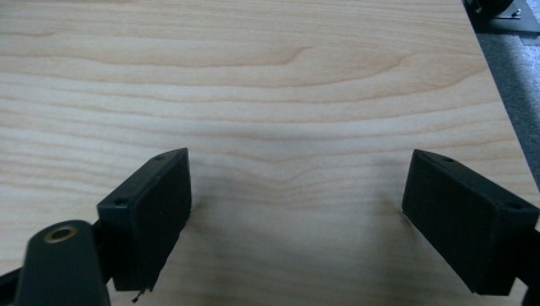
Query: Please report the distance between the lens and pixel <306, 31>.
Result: Pixel <306, 31> has a depth from the camera of 15.2 centimeters.
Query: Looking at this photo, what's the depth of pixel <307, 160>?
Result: In camera coordinates, pixel <307, 160> has a depth of 11.6 centimeters.
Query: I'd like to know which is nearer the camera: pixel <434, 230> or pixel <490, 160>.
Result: Looking at pixel <434, 230> and pixel <490, 160>, what sits nearer the lens is pixel <434, 230>.
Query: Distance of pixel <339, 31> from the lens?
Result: In this image, the depth of pixel <339, 31> is roughly 15.2 centimeters.
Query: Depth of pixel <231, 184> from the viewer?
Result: The depth of pixel <231, 184> is 11.1 centimeters.
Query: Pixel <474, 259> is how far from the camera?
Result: Looking through the camera, pixel <474, 259> is about 6.6 centimeters away.
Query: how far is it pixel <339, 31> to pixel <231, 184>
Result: The distance of pixel <339, 31> from pixel <231, 184> is about 10.4 centimeters.
